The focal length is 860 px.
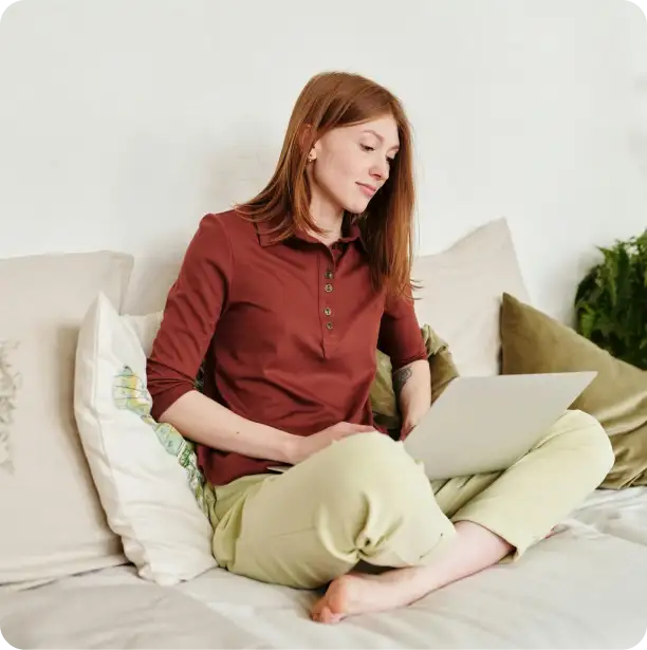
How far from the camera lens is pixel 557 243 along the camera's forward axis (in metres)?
2.14

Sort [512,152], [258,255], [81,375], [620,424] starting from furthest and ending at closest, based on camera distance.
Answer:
[512,152] > [620,424] > [258,255] > [81,375]

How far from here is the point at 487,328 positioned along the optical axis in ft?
5.77

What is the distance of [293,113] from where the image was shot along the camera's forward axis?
53.1 inches

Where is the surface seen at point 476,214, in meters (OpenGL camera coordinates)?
(0.35, 0.25, -1.96)

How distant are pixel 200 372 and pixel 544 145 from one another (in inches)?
46.2

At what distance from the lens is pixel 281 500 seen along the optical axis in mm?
1015

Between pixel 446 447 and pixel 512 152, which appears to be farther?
pixel 512 152

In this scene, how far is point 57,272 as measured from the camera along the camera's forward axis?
1.27m

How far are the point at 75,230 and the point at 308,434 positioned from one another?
1.68ft

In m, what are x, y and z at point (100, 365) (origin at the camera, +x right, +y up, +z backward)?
(-0.28, -0.05, -1.08)

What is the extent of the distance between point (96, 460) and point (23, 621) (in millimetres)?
215

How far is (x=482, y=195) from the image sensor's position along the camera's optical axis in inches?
77.5

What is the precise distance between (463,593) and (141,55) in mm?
994

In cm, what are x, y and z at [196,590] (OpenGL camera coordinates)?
(-15, -32, -103)

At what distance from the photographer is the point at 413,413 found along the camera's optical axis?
1399mm

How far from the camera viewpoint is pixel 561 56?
210 centimetres

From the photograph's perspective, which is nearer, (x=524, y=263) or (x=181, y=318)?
(x=181, y=318)

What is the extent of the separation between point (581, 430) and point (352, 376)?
1.14 feet

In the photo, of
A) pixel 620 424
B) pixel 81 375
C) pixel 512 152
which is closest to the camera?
pixel 81 375

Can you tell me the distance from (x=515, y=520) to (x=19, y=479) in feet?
2.03

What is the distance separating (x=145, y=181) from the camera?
58.1 inches
